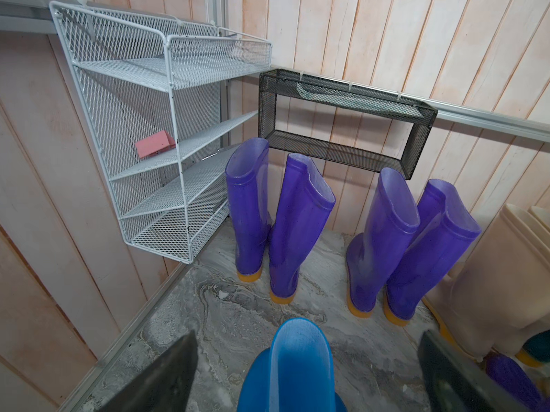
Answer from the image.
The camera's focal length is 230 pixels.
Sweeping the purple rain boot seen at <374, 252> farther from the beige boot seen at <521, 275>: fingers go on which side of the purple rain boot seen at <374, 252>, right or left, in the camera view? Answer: right
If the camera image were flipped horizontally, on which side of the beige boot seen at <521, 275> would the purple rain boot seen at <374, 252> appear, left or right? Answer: right
